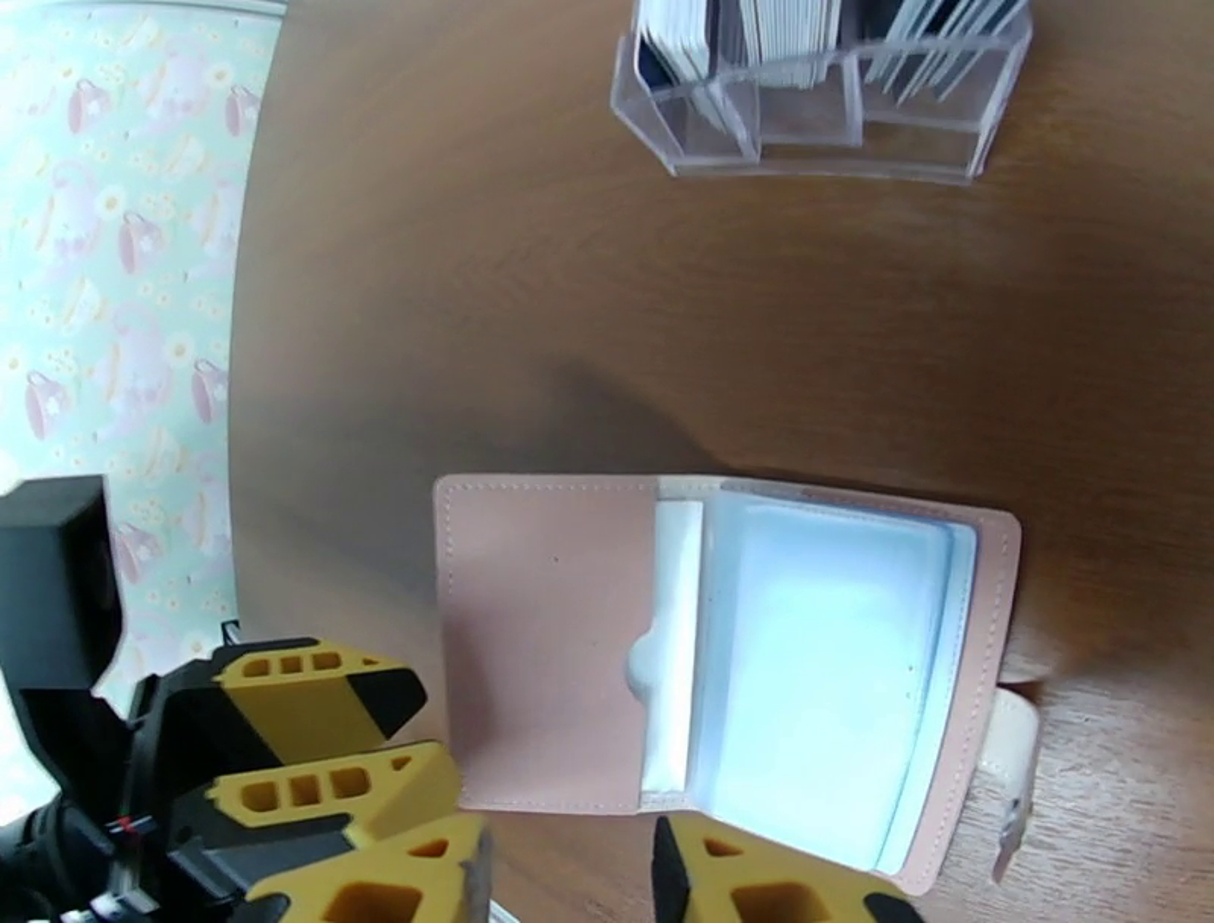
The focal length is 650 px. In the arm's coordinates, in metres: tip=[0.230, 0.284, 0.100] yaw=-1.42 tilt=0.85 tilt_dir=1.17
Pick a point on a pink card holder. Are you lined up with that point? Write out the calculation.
Pink card holder: pixel (761, 655)
Where the gripper would land if lowered vertically: (839, 672)
Offset right in the image ~ -0.023 m
Offset up in the image ~ 0.000 m
Image right, in the arm's axes = (cos(yaw), sin(yaw)) = (cos(-1.42), sin(-1.42)) = (0.150, -0.989)
Image up, in the arm's axes = (-sin(yaw), cos(yaw)) = (0.989, 0.150)
Move = offset right * image right + offset up * image up = -0.023 * (0.150, -0.989) + 0.000 * (0.989, 0.150) = (-0.003, 0.023) m
Goal = tip + move = (0.230, 0.284) + (-0.003, 0.023) = (0.227, 0.307) m
Distance to move = sqrt((-0.003)**2 + 0.023**2) = 0.023 m
Lined up (within 0.02 m)? 0.023 >= 0.02, so no
